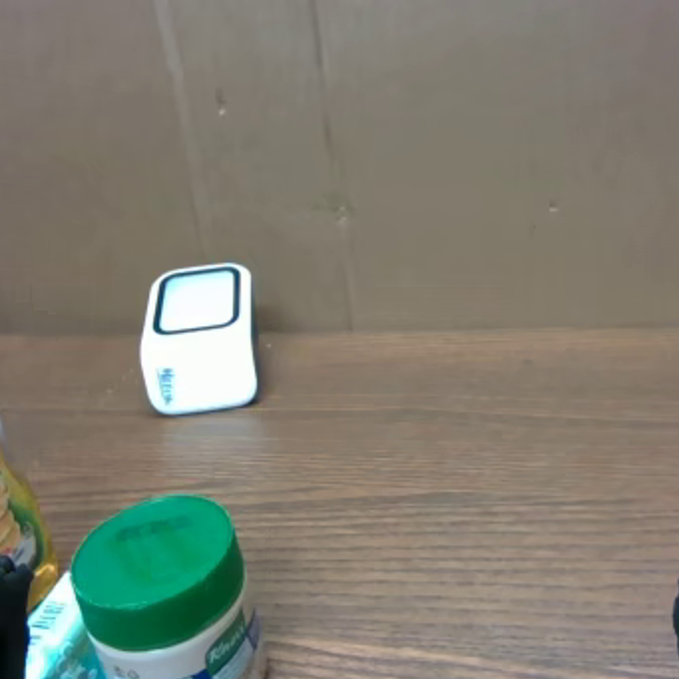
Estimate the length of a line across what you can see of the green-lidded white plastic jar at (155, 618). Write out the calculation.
Actual size ≈ 6.0 cm
Endpoints: (91, 636), (246, 593)
Apparent size = √((246 - 91)² + (636 - 593)²) = 161 px
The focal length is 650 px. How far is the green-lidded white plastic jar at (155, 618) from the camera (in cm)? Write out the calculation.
Depth = focal length · actual size / apparent size = 650 · 6.0 / 161 = 24.2 cm
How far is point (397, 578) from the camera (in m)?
0.346
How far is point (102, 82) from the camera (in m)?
0.604
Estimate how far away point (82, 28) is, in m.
0.587
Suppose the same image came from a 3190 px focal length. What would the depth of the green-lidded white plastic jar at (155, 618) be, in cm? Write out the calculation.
Depth = focal length · actual size / apparent size = 3190 · 6.0 / 161 = 118.9 cm
